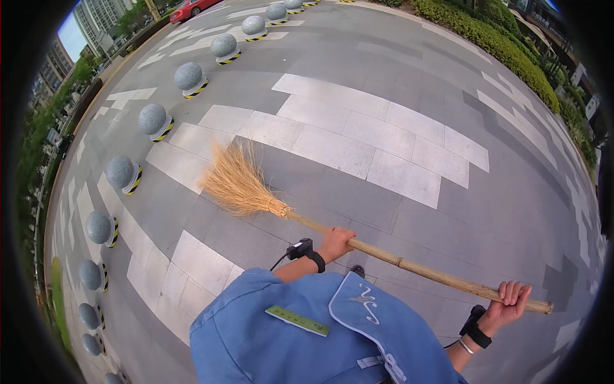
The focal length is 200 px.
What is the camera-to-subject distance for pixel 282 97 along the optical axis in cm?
180.5

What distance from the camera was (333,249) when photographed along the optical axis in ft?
1.596

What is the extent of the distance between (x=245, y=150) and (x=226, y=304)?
1.409 metres

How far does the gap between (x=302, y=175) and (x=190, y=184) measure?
3.219ft

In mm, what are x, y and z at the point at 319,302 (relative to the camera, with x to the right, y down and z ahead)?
(5, 137, 213)

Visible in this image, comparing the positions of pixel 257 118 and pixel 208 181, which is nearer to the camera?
pixel 208 181

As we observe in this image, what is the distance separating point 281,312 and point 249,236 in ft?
3.969

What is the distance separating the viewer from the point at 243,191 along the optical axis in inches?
41.30

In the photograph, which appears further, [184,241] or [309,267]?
[184,241]

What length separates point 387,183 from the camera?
1416 mm

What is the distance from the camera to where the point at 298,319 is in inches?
6.96

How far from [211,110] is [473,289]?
2.454 m

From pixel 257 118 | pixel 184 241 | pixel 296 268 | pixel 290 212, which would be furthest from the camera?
pixel 257 118

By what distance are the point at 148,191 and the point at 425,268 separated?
7.302 ft

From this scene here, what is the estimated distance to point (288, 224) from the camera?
127.7 centimetres

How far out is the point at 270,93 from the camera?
1.831 meters

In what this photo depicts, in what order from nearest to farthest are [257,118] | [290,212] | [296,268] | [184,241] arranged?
[296,268], [290,212], [184,241], [257,118]

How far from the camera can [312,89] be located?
1807 mm

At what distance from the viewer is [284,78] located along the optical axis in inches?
75.11

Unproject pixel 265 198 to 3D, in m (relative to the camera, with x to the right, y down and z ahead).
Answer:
(-0.241, 0.044, 0.947)

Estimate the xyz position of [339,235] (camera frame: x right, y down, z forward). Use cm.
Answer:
(6.4, 12.2, 51.3)

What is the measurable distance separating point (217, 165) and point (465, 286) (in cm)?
158.5

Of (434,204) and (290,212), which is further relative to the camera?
(434,204)
